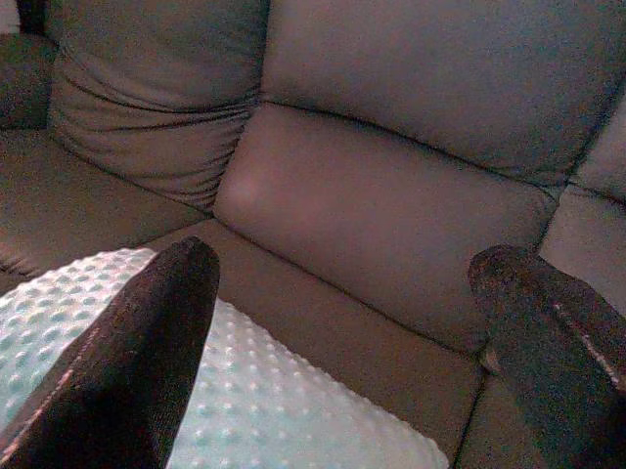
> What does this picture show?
A gripper's two dark fingers are in front of a padded brownish-grey sofa with a pale, bumpy-textured item on it.
> Of the two, the surface at (487, 307) and the point located at (245, 410), which is closest to the camera?
The surface at (487, 307) is closer to the camera.
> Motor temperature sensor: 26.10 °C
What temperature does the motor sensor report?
The motor sensor reports 26.10 °C.
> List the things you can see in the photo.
A sofa, a pale item with a dotted, bumpy surface, and two gripper fingers.
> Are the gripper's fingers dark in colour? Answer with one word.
Yes
